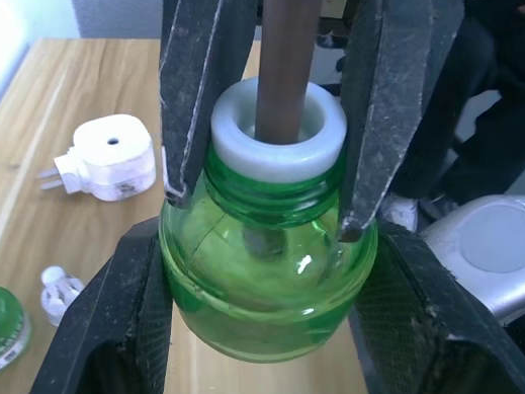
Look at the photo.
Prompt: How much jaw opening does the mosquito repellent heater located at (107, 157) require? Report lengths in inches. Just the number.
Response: 2.8

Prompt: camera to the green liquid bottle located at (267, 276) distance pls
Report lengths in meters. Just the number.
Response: 0.066

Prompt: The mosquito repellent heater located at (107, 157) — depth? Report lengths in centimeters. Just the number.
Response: 28.3

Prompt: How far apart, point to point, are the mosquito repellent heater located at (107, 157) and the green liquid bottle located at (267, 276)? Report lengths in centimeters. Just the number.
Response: 23.9

